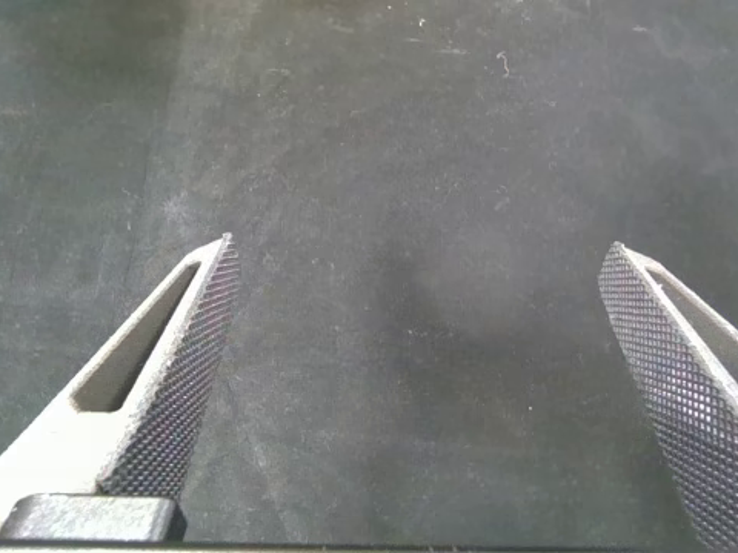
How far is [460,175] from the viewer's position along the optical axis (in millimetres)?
207

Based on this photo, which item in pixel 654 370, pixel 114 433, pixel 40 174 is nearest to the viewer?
pixel 114 433

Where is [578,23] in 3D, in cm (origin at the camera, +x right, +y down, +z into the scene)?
(10.3, -12.4, 24.1)

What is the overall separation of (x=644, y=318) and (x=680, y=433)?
0.025m

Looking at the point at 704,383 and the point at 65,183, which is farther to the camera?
the point at 65,183

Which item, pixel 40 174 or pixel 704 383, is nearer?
pixel 704 383

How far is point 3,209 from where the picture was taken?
0.662ft

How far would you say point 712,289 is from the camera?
0.192m

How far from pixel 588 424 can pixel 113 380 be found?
150 millimetres

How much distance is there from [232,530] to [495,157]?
6.83 inches

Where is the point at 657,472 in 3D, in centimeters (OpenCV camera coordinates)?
(9.9, 6.7, 16.6)

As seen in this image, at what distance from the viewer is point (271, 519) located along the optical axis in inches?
6.36

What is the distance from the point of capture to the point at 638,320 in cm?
10.8

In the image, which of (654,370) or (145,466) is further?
(654,370)

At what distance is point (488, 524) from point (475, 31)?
0.703 ft

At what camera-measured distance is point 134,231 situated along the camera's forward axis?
0.648 feet

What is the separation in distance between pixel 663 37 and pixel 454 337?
0.187 m

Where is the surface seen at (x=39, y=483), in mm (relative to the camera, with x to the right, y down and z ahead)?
(-46, 29, 70)

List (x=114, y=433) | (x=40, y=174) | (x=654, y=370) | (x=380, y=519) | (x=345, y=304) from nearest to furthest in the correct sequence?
(x=114, y=433) < (x=654, y=370) < (x=380, y=519) < (x=345, y=304) < (x=40, y=174)

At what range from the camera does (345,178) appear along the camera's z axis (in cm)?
20.6

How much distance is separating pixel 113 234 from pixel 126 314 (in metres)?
0.034

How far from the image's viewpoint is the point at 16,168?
209 millimetres

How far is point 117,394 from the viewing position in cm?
8.6
